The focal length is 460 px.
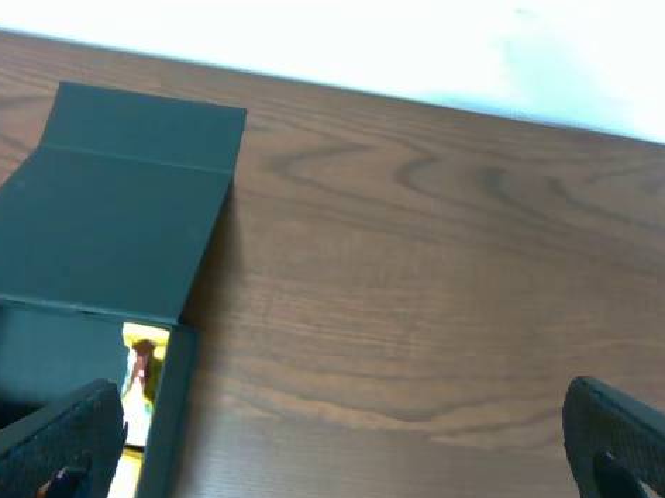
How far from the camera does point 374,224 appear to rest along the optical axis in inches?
18.64

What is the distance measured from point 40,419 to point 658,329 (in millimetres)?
549

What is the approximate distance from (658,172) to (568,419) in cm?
54.4

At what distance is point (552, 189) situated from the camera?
0.498 metres

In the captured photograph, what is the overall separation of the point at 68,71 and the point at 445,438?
54.7 centimetres

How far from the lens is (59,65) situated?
499 millimetres

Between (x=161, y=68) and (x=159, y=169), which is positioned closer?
(x=159, y=169)

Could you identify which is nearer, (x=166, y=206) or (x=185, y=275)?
(x=185, y=275)

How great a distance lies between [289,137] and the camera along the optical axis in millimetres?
494

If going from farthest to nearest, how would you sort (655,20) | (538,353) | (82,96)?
(82,96) → (538,353) → (655,20)

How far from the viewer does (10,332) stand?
0.421 m

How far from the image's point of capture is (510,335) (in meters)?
0.453

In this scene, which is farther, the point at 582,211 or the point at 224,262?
the point at 582,211

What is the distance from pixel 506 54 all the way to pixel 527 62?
2.5 centimetres

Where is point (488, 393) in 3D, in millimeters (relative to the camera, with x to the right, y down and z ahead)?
(150, 139, 437)

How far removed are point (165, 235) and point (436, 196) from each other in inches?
10.80

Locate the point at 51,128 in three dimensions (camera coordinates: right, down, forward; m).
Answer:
(-0.294, -0.126, 0.477)

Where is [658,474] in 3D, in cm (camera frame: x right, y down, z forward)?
(4.7, 3.3, 6.5)

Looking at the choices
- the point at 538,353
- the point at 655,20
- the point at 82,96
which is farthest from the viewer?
the point at 82,96

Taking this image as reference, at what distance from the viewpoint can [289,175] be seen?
1.581 feet

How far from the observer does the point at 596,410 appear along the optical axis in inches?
3.20

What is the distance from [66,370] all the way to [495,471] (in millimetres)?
404

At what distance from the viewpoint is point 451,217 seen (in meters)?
0.482
